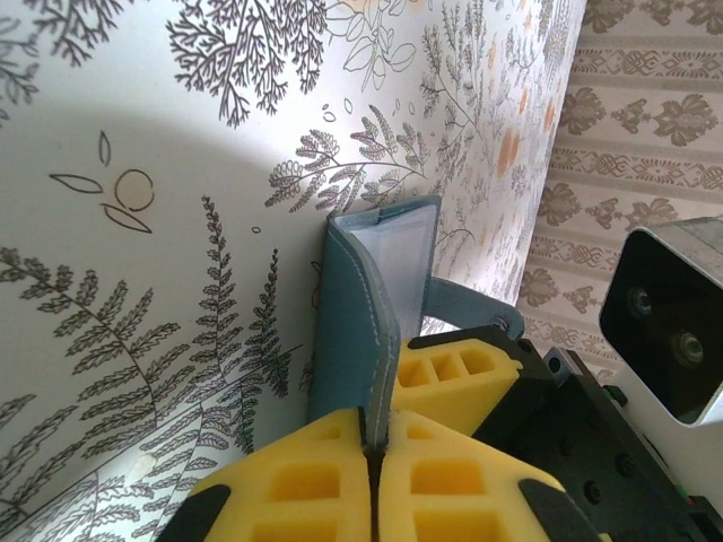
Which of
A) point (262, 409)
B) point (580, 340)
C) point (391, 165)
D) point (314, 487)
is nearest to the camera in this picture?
point (314, 487)

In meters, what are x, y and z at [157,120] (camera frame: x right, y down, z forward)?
(-0.036, -0.026, 0.076)

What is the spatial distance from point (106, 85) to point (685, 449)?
175 mm

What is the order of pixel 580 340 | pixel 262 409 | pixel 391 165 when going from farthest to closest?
pixel 580 340, pixel 391 165, pixel 262 409

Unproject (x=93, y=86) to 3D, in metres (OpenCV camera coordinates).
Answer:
(-0.041, -0.028, 0.065)

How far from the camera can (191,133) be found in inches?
3.25

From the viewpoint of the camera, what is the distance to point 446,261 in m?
0.268

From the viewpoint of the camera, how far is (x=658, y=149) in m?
0.622

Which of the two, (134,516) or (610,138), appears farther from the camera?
(610,138)

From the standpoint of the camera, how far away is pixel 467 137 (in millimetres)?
243

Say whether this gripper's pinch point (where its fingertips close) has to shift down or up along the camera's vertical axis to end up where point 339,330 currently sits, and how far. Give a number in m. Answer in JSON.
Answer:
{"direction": "up", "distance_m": 0.018}

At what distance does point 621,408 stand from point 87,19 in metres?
0.177

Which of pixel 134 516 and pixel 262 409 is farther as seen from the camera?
pixel 262 409

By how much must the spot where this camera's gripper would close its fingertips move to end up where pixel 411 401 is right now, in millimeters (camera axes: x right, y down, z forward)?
(13, 6, 43)

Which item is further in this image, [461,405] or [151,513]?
[461,405]

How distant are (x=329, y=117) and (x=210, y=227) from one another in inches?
1.94

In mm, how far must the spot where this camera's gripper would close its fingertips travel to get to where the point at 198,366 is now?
42

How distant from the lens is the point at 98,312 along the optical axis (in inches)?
2.94

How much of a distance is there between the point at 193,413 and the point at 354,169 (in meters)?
0.084

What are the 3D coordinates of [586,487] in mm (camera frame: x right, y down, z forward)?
(71, 69, 140)

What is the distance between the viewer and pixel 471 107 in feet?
0.776

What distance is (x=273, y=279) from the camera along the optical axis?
0.117 meters

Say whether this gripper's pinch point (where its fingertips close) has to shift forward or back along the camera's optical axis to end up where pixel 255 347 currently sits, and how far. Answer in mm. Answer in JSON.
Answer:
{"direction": "forward", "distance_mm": 23}

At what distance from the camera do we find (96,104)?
6.6cm

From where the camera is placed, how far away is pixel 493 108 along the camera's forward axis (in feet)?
0.916

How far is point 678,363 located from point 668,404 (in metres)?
0.014

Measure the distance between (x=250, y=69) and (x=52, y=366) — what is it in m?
0.067
